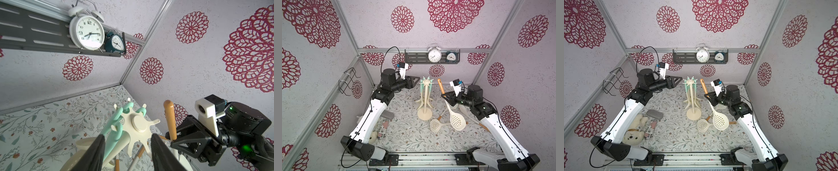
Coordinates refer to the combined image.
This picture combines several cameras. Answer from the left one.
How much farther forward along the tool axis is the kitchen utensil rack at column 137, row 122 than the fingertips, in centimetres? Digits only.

4.6

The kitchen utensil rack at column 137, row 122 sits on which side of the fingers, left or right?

right

